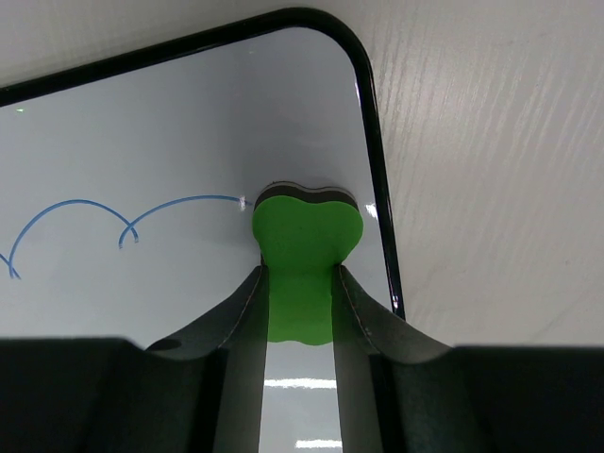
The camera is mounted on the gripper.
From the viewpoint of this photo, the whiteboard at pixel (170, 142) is 0.141 meters away.
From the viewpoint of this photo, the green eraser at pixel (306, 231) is 0.147 meters away.
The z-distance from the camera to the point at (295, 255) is 0.151 meters.
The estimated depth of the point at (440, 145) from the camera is 0.145 meters.
